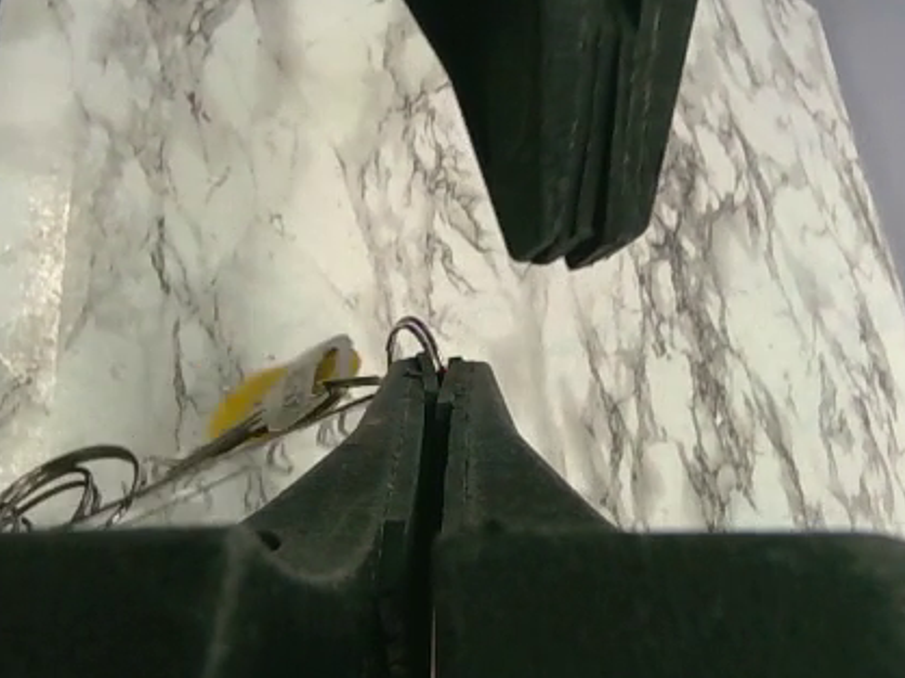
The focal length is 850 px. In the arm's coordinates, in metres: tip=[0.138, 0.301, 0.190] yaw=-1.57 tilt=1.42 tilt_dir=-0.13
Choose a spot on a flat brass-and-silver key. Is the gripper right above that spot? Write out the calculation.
Flat brass-and-silver key: at (280, 390)
Spot straight below the gripper: (110, 543)
Gap right in the picture ~ 0.046 m
Gap up in the picture ~ 0.058 m
Picture right, in the arm's axes = (cos(yaw), sin(yaw)) = (cos(-1.57), sin(-1.57)) = (0.001, -1.000)
Picture up, in the arm's axes = (-sin(yaw), cos(yaw)) = (1.000, 0.001)
Move = gap right * picture right + gap up * picture up = 0.046 * (0.001, -1.000) + 0.058 * (1.000, 0.001) = (0.058, -0.046) m
Goal = tip + move = (0.138, 0.301) + (0.058, -0.046) = (0.196, 0.255) m
Distance to move = sqrt(0.058**2 + (-0.046)**2) = 0.074 m
Lined up (within 0.02 m)? 0.074 >= 0.02, so no
